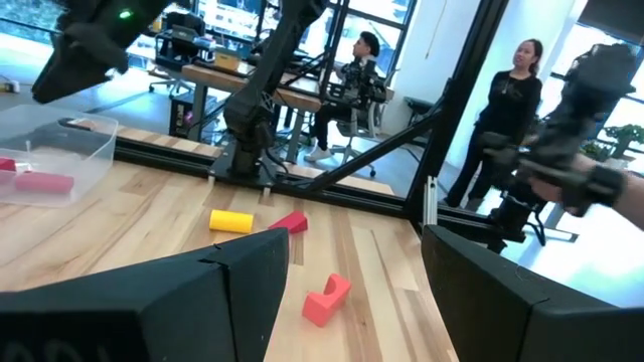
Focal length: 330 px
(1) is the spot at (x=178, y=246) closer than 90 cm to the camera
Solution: yes
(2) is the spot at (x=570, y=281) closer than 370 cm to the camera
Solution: yes
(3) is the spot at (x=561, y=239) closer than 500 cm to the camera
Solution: yes
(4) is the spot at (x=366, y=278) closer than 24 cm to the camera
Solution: no
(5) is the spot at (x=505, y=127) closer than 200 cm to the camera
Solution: no
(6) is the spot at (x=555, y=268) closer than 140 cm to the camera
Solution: no
